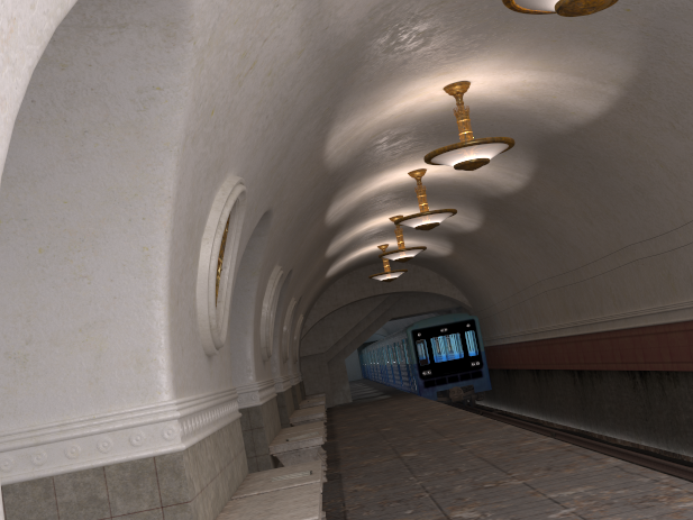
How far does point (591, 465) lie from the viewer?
27.7ft

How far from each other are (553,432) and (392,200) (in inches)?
224

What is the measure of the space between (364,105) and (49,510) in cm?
590

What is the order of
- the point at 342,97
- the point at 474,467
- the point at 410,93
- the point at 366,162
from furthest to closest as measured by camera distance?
1. the point at 366,162
2. the point at 410,93
3. the point at 474,467
4. the point at 342,97

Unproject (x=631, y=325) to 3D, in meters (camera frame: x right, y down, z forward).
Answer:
(4.46, 1.02, 15.28)

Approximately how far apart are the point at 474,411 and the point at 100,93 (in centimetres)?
2654

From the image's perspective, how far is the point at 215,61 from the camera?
4.98m

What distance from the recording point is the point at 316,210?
45.1ft

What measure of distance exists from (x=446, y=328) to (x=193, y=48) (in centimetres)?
2493

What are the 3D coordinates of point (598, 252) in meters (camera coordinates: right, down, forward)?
(4.03, -0.13, 15.72)

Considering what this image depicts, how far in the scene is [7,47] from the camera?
2.50m

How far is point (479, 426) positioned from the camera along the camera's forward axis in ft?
47.1

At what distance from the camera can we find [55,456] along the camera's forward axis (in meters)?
5.10

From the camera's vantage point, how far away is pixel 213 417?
662 centimetres

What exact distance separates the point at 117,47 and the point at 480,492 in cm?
517

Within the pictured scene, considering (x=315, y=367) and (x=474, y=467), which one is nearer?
(x=474, y=467)

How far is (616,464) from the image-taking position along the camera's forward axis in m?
8.23

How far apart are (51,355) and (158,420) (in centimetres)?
63

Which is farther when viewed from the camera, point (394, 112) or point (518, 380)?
point (518, 380)

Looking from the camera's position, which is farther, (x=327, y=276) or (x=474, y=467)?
(x=327, y=276)

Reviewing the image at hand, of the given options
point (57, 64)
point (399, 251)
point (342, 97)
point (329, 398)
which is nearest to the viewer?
point (57, 64)

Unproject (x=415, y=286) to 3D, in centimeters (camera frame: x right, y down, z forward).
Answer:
(207, 81, 2990)

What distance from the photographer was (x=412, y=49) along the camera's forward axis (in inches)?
353
